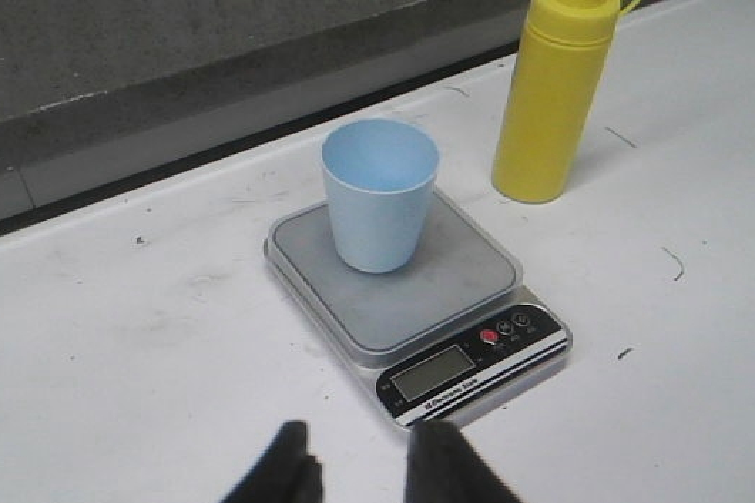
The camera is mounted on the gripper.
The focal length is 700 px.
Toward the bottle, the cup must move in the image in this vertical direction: up.
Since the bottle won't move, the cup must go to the right in the image to meet it.
